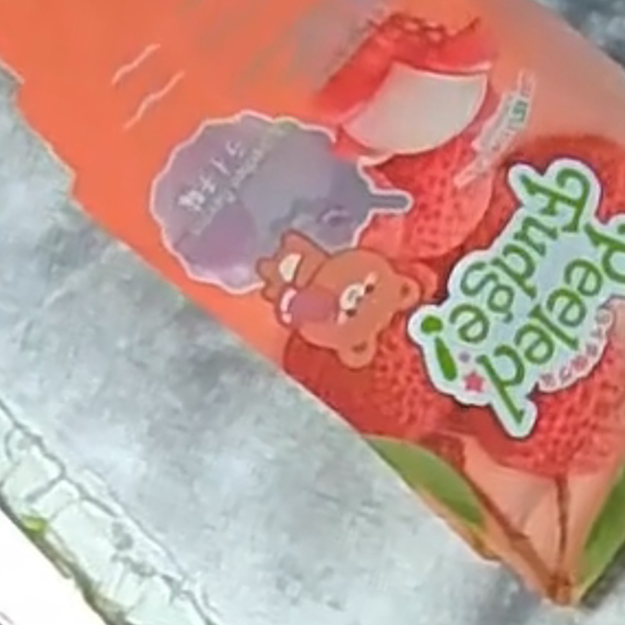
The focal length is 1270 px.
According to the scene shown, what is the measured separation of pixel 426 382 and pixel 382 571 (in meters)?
0.067

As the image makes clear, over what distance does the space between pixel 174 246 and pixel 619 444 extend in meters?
0.165

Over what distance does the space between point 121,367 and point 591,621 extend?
0.187 metres

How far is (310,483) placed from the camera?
0.443m

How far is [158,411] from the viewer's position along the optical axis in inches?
18.00

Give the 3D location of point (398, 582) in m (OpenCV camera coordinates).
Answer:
(0.029, 0.091, 0.428)

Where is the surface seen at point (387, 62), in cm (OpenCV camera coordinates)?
(2.8, -9.2, 47.1)

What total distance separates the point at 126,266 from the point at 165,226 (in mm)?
48

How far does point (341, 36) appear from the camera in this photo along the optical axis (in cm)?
47.6

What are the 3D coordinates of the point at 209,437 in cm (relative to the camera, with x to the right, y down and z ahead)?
(-3.6, 4.4, 45.2)

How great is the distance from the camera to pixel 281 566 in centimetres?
43.1

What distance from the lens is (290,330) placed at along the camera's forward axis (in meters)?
0.428

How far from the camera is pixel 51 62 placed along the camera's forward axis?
0.476 meters

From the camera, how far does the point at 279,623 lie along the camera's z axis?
423 millimetres

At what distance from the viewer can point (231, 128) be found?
461 millimetres

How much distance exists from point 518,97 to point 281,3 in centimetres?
9.8

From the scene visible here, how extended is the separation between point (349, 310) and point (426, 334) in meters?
0.027

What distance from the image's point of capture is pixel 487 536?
1.337 ft
